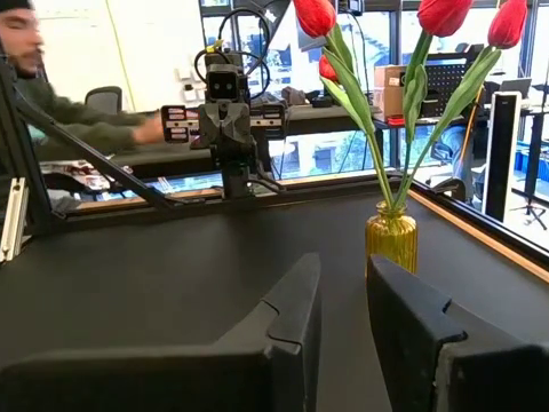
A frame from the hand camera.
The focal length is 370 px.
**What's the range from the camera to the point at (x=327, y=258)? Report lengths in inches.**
20.4

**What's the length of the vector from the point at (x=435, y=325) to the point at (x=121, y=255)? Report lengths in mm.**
588

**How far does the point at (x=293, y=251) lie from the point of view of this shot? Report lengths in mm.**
547

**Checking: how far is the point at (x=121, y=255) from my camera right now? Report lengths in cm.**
59.0

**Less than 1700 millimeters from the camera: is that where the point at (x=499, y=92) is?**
No.

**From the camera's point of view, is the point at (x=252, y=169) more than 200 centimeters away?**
No.

